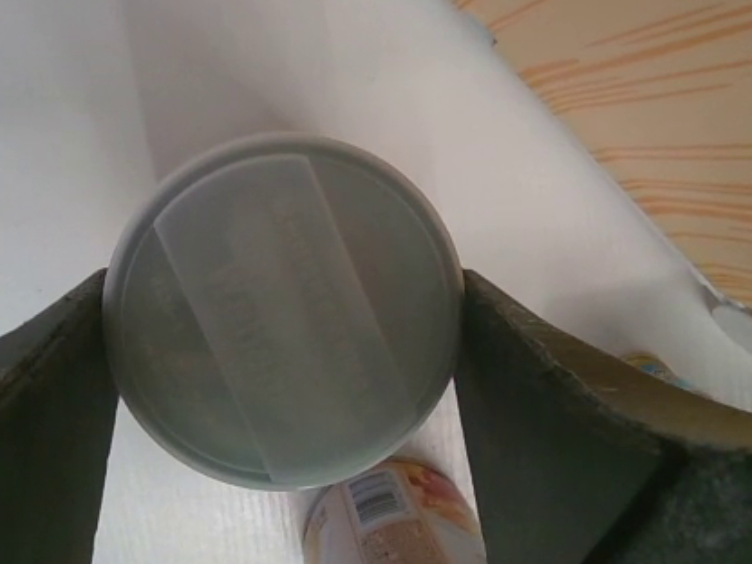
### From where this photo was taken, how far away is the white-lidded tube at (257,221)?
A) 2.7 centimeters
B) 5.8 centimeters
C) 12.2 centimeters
C) 12.2 centimeters

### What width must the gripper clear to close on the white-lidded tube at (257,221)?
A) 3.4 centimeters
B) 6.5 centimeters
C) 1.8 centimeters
B) 6.5 centimeters

